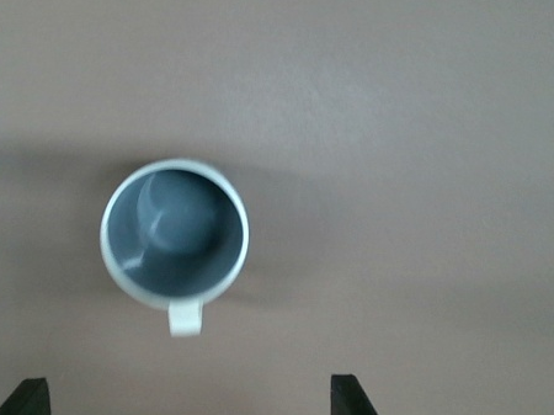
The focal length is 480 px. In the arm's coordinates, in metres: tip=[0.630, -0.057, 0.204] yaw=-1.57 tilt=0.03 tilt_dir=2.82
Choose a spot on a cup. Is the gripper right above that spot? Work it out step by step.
Cup: pixel (174, 222)
Spot straight below the gripper: (203, 288)
Gap right in the image: about -0.024 m
Gap up in the image: about 0.024 m
Image right, in the arm's axes = (cos(yaw), sin(yaw)) = (cos(-1.57), sin(-1.57)) = (0.001, -1.000)
Image up, in the arm's axes = (-sin(yaw), cos(yaw)) = (1.000, 0.001)
Move = gap right * image right + gap up * image up = -0.024 * (0.001, -1.000) + 0.024 * (1.000, 0.001) = (0.024, 0.024) m
New position = tip + move = (0.630, -0.057) + (0.024, 0.024) = (0.654, -0.033) m
Length of the move = sqrt(0.024^2 + 0.024^2) = 0.034 m
Lined up (within 0.02 m)? 0.034 >= 0.02, so no
